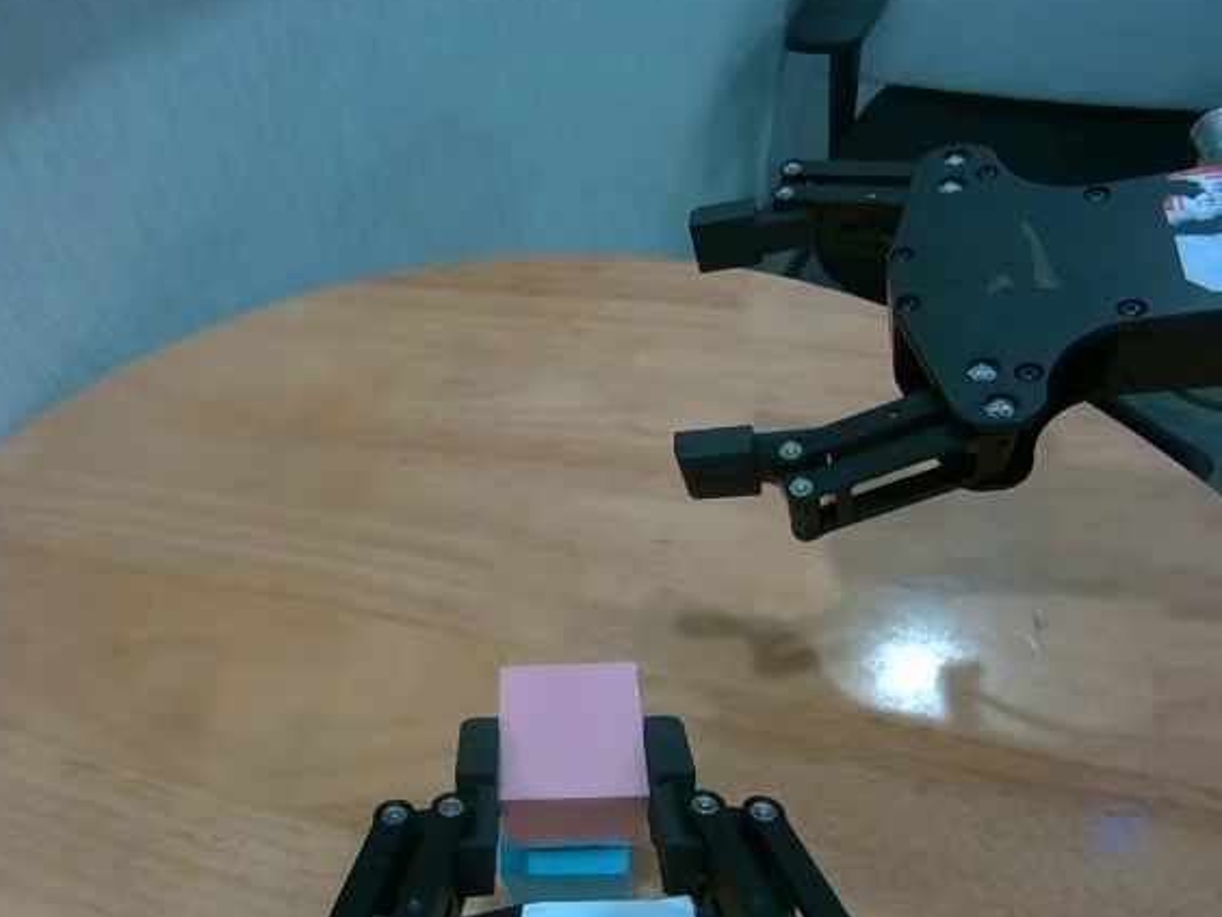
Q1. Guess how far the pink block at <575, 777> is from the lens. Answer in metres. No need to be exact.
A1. 0.17 metres

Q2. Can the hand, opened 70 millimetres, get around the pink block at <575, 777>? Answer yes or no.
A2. Yes

